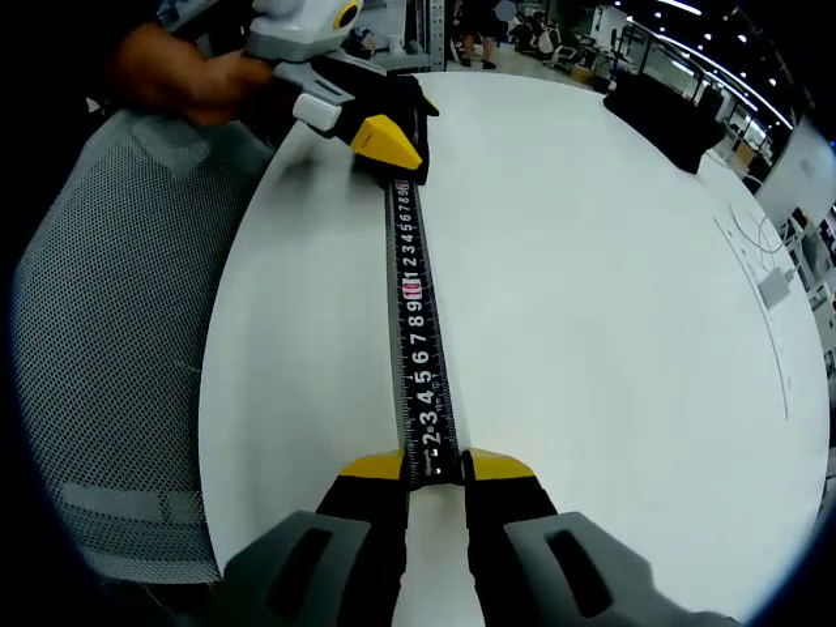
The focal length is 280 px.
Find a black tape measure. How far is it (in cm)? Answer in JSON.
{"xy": [422, 388], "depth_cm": 12.6}
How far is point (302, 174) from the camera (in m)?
0.230
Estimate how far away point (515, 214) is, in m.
0.192
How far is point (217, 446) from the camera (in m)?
0.124
